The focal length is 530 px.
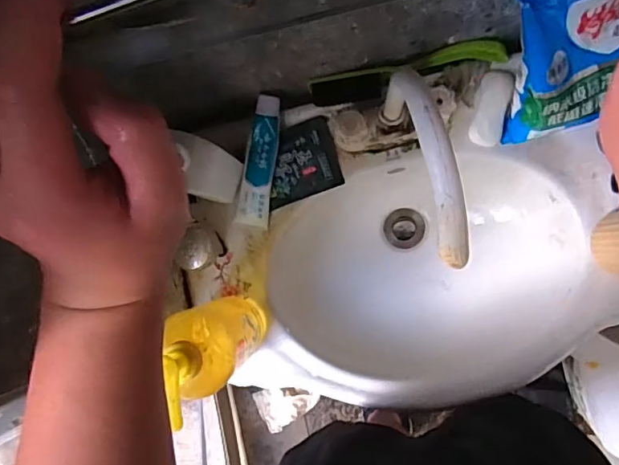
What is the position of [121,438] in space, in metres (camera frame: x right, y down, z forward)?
(-0.092, 0.101, 0.261)

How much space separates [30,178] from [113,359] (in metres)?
0.106

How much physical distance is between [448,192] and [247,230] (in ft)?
1.077

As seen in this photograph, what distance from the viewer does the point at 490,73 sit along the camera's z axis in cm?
64.1

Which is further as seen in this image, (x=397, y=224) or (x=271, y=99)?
(x=397, y=224)

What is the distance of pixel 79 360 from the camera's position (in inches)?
10.18

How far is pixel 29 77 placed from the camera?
0.181m

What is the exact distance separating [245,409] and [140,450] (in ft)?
3.839

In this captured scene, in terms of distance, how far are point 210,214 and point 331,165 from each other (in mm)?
171

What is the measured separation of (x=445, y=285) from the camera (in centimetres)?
75.9

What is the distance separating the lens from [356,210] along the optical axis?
0.772 meters

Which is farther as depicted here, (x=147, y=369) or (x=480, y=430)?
(x=480, y=430)

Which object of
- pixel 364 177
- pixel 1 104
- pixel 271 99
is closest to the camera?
pixel 1 104

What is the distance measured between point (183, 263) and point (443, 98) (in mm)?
368

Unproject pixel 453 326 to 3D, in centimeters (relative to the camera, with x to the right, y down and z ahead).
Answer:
(20.3, 13.3, 75.6)

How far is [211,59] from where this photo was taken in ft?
1.816

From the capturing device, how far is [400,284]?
2.559 feet

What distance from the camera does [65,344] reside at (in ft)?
0.855

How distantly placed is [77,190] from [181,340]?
0.950ft

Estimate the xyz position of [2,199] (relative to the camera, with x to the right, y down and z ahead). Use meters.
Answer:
(-0.114, -0.012, 0.197)

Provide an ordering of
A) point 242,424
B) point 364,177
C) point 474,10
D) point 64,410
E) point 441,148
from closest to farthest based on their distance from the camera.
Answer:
1. point 64,410
2. point 441,148
3. point 474,10
4. point 364,177
5. point 242,424

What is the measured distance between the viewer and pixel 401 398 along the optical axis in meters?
0.663

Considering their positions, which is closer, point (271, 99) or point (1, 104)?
point (1, 104)
